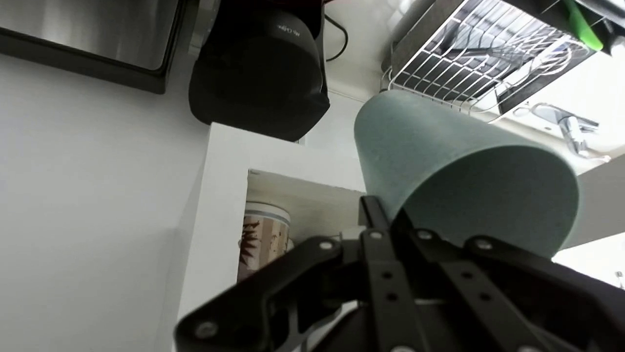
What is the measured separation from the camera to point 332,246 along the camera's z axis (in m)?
0.12

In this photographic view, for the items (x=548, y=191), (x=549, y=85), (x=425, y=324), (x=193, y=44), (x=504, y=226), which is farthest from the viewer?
(x=549, y=85)

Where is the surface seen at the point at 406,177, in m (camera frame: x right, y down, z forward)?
(0.037, 0.000, 0.145)

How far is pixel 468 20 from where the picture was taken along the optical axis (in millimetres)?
722

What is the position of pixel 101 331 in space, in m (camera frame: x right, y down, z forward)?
(-0.301, 0.215, 0.504)

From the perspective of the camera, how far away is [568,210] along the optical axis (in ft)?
0.53

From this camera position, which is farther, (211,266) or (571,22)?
(571,22)

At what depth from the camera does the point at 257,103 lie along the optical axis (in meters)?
0.54

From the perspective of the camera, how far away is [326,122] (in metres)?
0.81

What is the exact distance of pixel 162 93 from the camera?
0.59m

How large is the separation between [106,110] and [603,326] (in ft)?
2.23

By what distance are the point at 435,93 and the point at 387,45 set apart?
192mm

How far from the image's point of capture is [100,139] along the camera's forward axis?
58.3cm

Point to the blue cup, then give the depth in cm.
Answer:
(410,141), 16.0 cm

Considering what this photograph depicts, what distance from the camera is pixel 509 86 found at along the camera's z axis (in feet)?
2.93

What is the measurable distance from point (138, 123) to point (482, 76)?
772 mm

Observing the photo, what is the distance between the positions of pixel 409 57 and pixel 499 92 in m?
0.33

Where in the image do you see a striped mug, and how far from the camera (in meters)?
[266,235], 0.381 meters

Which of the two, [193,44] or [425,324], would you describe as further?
[193,44]
